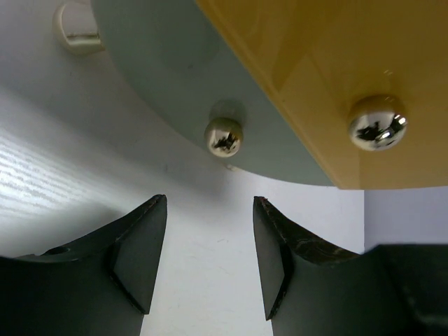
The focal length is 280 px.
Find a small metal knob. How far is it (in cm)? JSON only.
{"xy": [379, 124], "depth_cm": 10.8}
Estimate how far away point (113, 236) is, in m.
0.09
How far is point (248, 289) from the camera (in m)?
0.28
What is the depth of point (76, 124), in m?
0.15
